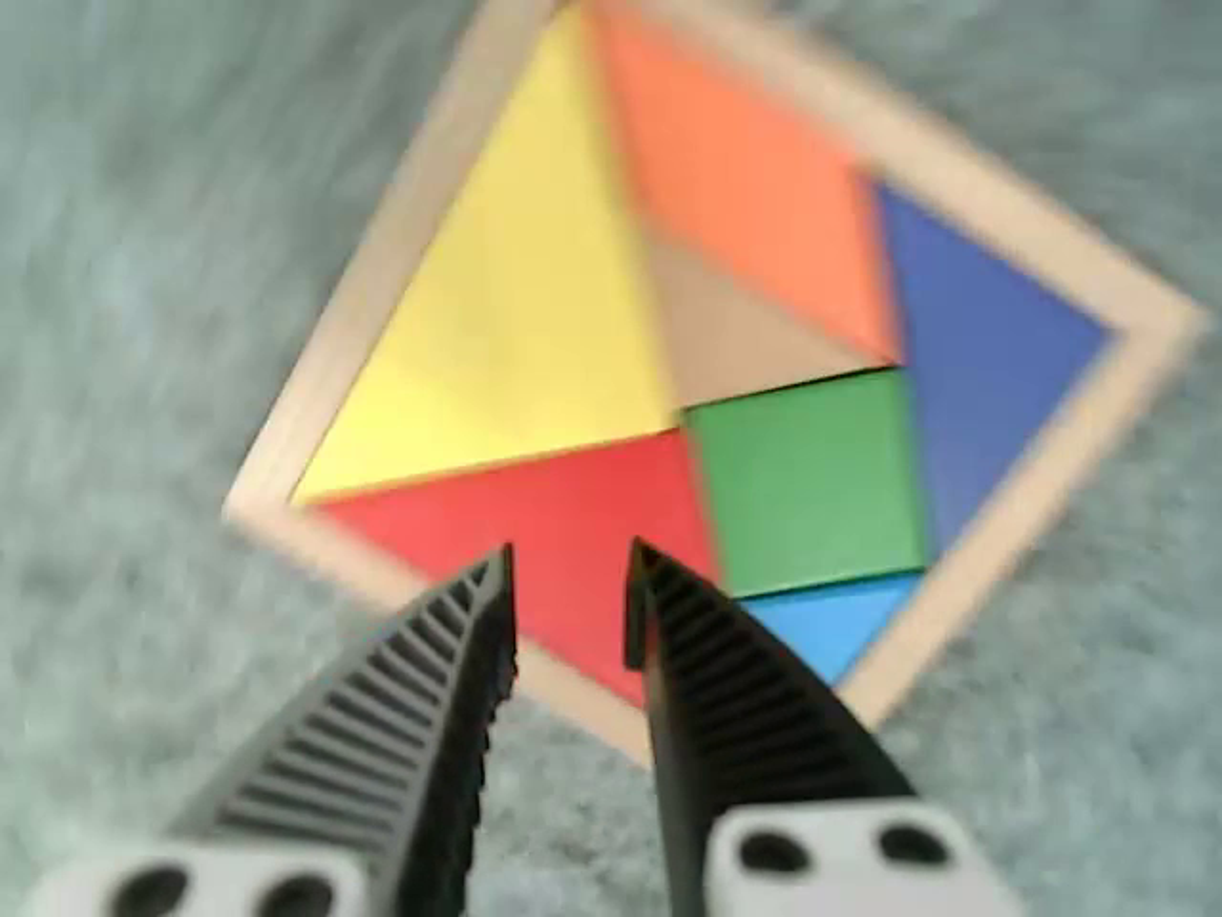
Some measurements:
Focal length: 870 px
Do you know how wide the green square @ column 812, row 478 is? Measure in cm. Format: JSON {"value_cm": 3.4}
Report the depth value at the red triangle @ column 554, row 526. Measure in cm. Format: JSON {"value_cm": 14.8}
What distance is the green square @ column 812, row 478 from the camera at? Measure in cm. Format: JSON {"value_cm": 14.1}
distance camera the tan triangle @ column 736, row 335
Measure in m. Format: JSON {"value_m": 0.135}
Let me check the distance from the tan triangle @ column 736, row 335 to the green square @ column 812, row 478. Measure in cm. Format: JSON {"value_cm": 2.7}
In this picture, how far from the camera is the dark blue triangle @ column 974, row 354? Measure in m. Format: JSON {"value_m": 0.136}
